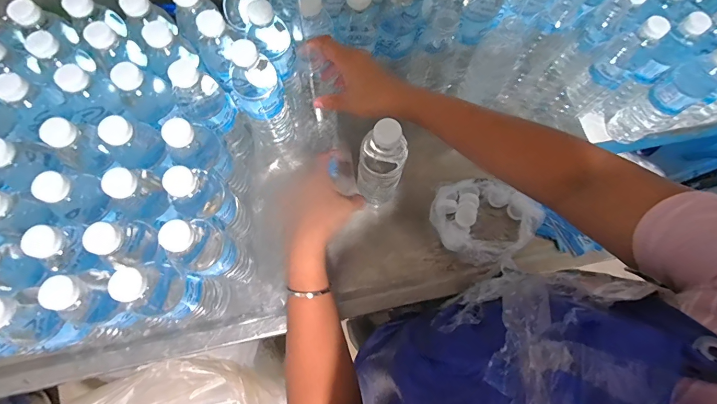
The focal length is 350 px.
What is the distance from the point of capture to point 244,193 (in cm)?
56.3

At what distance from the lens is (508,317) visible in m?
0.287

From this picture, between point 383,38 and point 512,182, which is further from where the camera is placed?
point 383,38

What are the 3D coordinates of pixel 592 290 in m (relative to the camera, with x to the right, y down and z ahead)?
(0.184, 0.070, 0.275)

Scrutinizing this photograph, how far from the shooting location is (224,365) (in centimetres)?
59.8

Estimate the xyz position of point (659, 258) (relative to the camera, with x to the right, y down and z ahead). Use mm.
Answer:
(241, 46, 281)

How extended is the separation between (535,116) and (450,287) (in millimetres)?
349

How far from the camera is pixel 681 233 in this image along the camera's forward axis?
267mm

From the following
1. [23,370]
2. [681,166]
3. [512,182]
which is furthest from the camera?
[681,166]

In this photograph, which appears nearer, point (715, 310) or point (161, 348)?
point (715, 310)

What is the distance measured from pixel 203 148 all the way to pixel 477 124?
34.1 centimetres

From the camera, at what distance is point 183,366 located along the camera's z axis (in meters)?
0.519

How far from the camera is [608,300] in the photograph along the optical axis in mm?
249

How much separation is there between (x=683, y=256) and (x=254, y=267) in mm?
499

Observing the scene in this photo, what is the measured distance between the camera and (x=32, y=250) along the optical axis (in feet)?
1.117

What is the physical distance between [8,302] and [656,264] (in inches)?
22.76

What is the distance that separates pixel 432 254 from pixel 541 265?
180 millimetres

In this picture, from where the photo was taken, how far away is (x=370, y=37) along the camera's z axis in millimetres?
512

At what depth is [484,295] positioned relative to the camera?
1.336 feet

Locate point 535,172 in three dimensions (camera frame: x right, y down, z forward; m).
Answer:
(0.188, -0.031, 0.370)

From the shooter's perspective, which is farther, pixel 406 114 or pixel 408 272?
pixel 408 272

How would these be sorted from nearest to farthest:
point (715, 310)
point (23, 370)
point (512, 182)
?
point (715, 310)
point (512, 182)
point (23, 370)

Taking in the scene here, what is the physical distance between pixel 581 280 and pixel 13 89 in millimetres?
610
